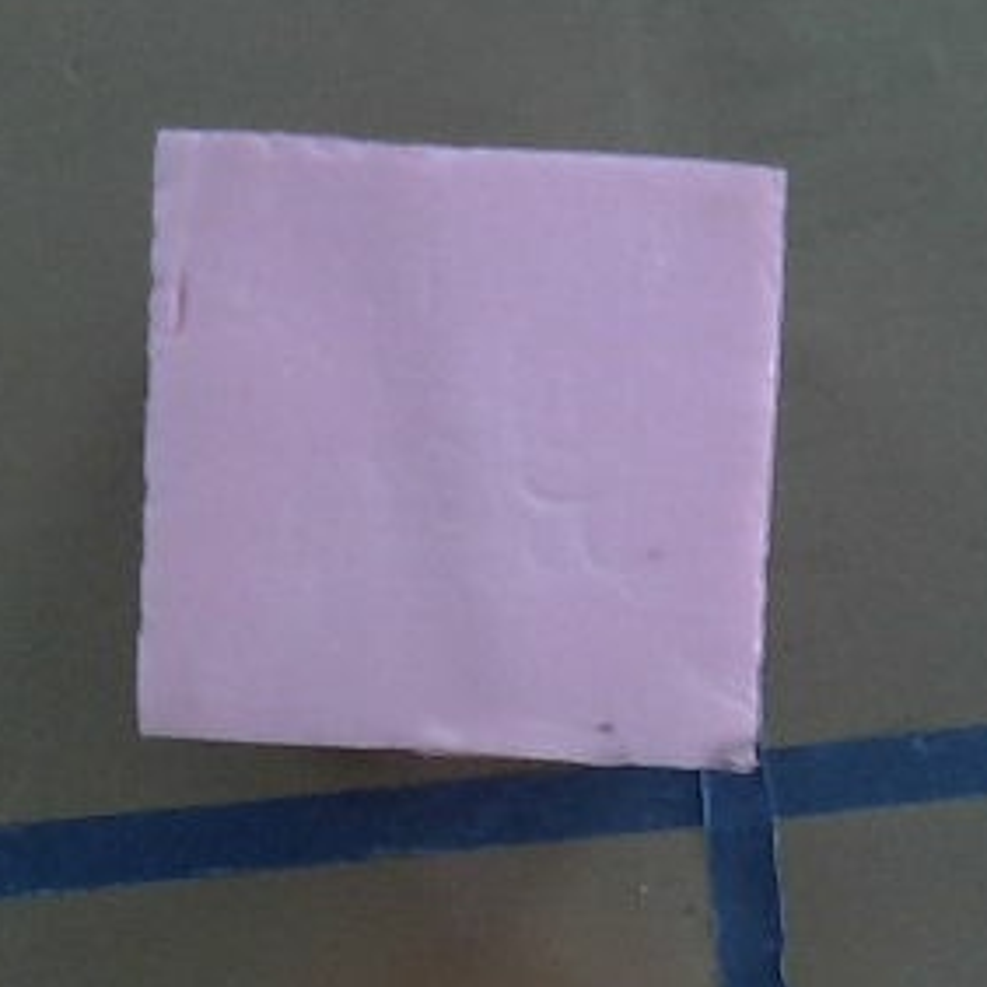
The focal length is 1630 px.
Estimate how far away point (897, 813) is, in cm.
22.5
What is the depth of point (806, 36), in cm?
21.9
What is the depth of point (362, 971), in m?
0.22
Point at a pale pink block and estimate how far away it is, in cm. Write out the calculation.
Location: (460, 418)
Endpoints: (149, 433), (767, 466)
Span in the image = √((767 - 149)² + (466 - 433)²) = 619 px
True span ≈ 6.2 cm
Depth = focal length × true span / span in the image = 1630 × 6.2 / 619 = 16.3 cm
